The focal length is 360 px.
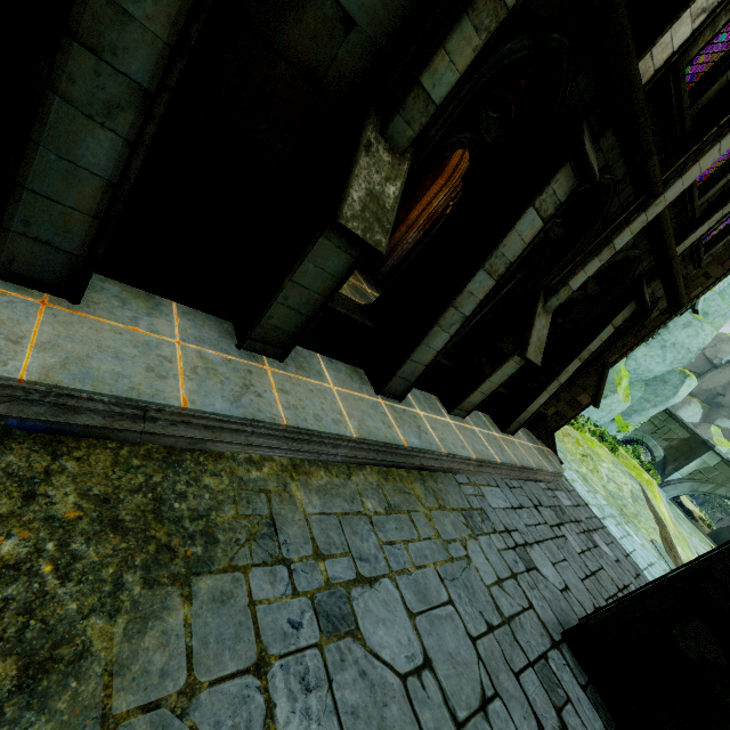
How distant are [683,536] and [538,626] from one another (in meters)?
20.1

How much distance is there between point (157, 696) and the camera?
2.09 meters

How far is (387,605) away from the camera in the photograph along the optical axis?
360 cm

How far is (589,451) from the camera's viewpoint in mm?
16719

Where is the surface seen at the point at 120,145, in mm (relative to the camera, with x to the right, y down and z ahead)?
(-1925, -1727, 2871)

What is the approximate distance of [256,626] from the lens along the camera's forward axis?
8.81 ft

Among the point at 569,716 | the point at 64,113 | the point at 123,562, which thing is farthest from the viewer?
the point at 569,716

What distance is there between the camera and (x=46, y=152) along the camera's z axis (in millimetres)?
2709

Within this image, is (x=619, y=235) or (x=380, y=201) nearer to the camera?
(x=380, y=201)

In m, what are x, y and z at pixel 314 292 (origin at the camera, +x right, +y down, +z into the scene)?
(-0.62, -0.88, 4.44)

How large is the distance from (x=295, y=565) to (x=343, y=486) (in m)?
1.29

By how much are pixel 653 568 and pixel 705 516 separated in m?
45.7

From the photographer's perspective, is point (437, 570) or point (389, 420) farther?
point (389, 420)

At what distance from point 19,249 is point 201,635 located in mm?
3289

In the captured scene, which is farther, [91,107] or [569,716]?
[569,716]

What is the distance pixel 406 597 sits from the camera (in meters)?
3.84

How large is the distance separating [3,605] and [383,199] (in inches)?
170

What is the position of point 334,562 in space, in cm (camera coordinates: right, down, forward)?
(-29, 193, 356)

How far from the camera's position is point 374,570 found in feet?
12.5

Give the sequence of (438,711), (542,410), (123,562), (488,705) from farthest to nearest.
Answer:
(542,410) → (488,705) → (438,711) → (123,562)

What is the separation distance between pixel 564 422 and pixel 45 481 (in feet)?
41.8

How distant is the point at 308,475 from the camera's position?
420 cm

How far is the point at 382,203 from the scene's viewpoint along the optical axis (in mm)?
4043
